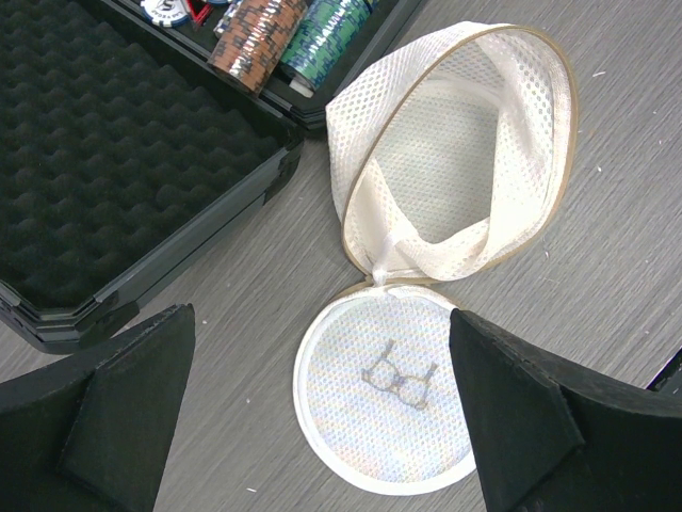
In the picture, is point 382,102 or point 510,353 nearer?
point 510,353

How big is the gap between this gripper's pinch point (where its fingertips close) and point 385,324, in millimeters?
219

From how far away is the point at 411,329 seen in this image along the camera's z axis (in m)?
0.361

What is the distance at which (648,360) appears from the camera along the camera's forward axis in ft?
1.132

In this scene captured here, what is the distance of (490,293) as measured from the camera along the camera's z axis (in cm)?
36.0

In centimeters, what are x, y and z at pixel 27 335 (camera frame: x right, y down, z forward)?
(-15.1, 3.8, 21.5)

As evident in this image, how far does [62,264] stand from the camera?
0.238 meters

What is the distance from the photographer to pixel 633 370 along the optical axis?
34.5 cm

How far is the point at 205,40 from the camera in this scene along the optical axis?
34.2 centimetres

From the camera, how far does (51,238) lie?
0.247 metres

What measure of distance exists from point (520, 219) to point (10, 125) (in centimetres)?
32.9

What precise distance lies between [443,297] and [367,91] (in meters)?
0.163

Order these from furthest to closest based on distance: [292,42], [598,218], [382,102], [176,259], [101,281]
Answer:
[598,218], [292,42], [382,102], [176,259], [101,281]

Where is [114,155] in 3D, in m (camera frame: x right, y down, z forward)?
(-0.148, -0.066, 0.295)

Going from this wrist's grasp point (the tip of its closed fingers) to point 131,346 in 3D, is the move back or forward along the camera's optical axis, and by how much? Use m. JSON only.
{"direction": "back", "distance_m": 0.048}

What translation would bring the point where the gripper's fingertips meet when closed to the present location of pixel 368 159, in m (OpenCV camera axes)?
(0.024, -0.079, 0.141)

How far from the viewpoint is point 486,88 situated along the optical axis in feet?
1.077

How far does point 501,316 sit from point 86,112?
335 mm

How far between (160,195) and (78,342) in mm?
106

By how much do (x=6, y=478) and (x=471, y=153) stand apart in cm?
36.2

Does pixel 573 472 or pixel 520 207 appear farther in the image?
pixel 520 207

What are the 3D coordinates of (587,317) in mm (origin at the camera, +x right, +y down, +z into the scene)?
(187, 46, 352)

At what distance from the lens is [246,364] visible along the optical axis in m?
0.370

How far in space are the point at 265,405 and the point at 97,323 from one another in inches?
7.01

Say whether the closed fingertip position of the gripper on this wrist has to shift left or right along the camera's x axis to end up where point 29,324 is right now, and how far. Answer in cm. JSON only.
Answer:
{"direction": "left", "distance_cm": 13.5}

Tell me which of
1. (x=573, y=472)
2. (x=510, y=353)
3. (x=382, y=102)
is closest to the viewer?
(x=573, y=472)

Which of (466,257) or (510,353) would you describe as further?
(466,257)
